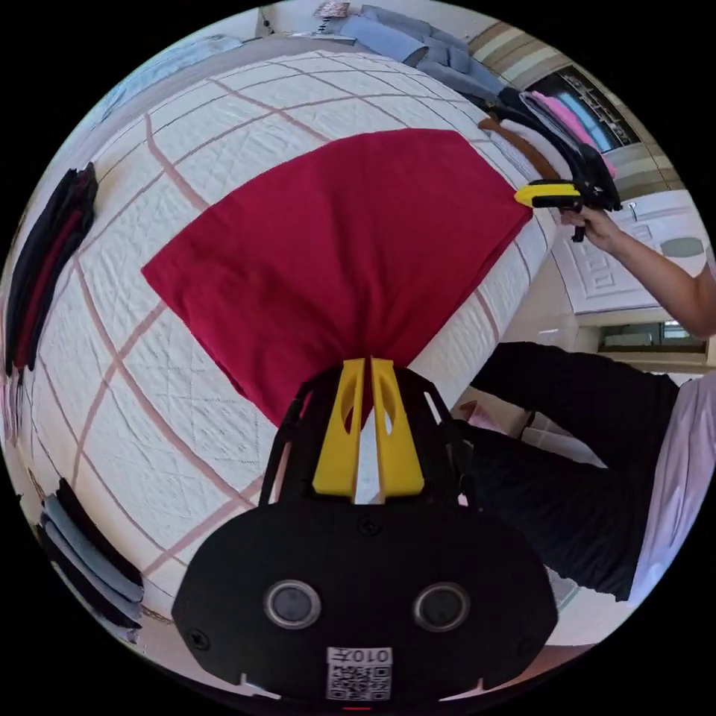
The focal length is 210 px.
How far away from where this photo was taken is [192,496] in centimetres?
14.9

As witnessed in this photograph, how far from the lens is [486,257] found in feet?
0.725

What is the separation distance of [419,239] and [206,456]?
1.016 feet

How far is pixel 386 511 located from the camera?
5.0 cm

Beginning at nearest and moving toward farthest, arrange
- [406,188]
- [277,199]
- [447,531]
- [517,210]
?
1. [447,531]
2. [277,199]
3. [406,188]
4. [517,210]

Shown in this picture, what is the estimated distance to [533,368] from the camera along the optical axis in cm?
34.8

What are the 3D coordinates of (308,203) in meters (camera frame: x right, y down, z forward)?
(-0.049, -0.153, 0.159)

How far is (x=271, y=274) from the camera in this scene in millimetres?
161

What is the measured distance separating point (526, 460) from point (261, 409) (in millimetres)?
398

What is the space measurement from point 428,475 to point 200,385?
192mm

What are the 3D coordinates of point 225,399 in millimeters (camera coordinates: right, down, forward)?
(-120, 30, 163)

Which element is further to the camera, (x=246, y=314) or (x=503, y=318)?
(x=503, y=318)

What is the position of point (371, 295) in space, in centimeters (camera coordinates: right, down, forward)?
(1.0, -6.3, 18.3)

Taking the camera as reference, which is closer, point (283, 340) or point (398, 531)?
point (398, 531)

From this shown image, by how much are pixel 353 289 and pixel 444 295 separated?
0.101 m

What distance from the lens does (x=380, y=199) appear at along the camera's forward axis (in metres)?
0.181

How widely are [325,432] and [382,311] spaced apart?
0.135 metres

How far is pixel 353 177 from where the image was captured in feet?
0.553

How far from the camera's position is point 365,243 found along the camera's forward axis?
0.179 m

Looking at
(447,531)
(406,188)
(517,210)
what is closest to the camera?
(447,531)

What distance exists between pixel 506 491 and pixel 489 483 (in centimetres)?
3.5

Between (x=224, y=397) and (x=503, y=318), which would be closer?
(x=224, y=397)

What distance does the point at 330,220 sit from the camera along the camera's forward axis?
0.541 feet
